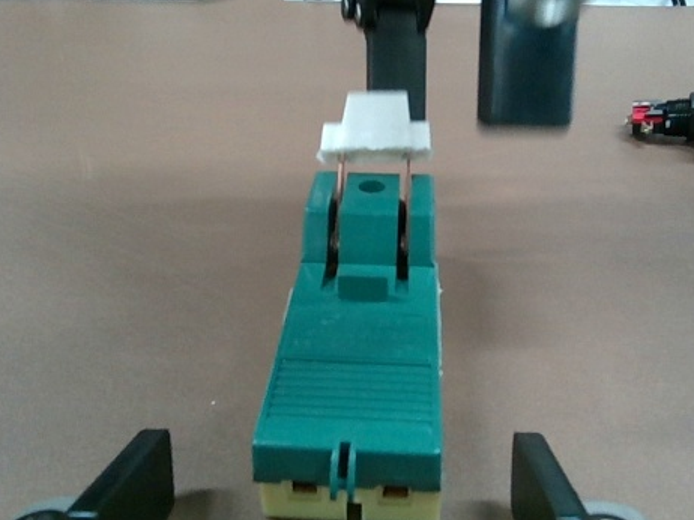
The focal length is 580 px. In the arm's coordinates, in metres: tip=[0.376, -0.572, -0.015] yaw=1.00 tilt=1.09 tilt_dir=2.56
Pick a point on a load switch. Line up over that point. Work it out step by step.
Load switch: pixel (352, 359)
Going straight down, the gripper lands at: (342, 465)
Gap right in the image ~ 0.003 m
Gap up in the image ~ 0.003 m
Image right, in the arm's axes = (cos(yaw), sin(yaw)) = (cos(1.00), sin(1.00)) = (0.540, 0.841)
Image up, in the arm's axes = (-sin(yaw), cos(yaw)) = (-0.841, 0.540)
Move = gap right * image right + gap up * image up = 0.003 * (0.540, 0.841) + 0.003 * (-0.841, 0.540) = (-0.001, 0.004) m
New position = tip + move = (0.376, -0.572) + (-0.001, 0.004) = (0.375, -0.568) m
Length of the move = sqrt((-0.001)**2 + 0.004**2) = 0.004 m
Already lined up (within 0.02 m)? 0.004 < 0.02, so yes
